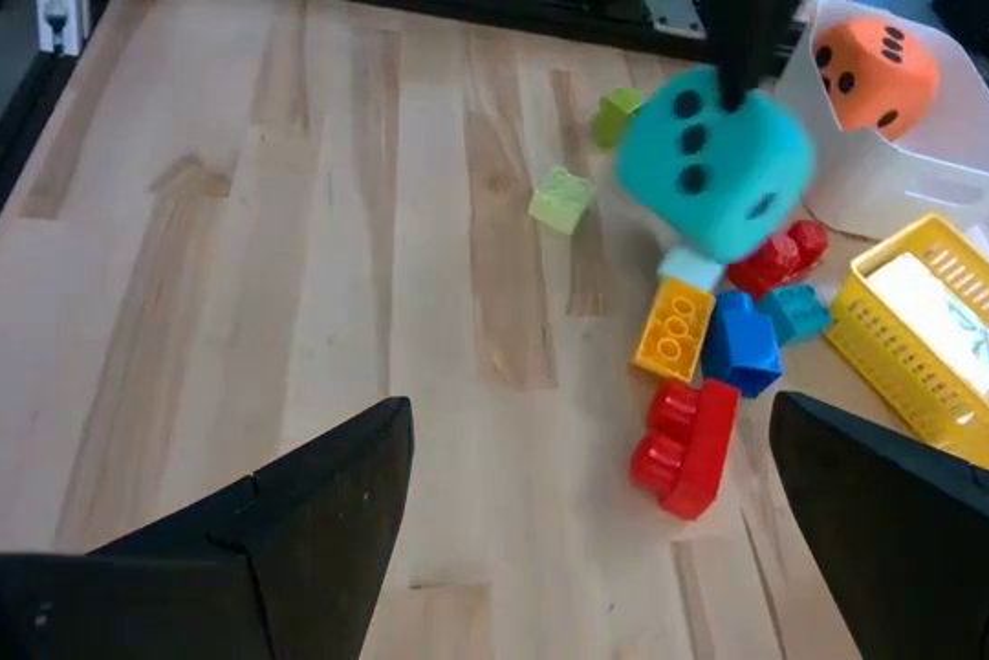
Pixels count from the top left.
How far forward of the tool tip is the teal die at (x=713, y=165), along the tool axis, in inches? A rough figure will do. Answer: Moving straight along its axis, the tool tip reaches the level of the teal die at (x=713, y=165) after 9 inches.
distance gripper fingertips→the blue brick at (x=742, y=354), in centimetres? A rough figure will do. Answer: The blue brick at (x=742, y=354) lies roughly 23 centimetres from the fingertips.
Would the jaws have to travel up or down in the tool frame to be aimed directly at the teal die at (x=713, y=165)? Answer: In the gripper's frame, the vertical direction toward the teal die at (x=713, y=165) is up.
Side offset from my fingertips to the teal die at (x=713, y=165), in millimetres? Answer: The side offset from the fingertips to the teal die at (x=713, y=165) works out to 72 millimetres right.
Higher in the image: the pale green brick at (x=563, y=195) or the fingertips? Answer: The pale green brick at (x=563, y=195) is higher in the image.
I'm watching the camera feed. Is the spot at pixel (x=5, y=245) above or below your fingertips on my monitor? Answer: In the camera image, the spot at pixel (x=5, y=245) is above the fingertips.
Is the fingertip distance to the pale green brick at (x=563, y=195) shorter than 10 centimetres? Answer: No.
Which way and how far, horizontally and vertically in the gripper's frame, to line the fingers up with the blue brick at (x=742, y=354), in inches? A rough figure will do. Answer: Aligning the claw with the blue brick at (x=742, y=354) in the gripper's own frame takes 4 inches right and 3 inches down.
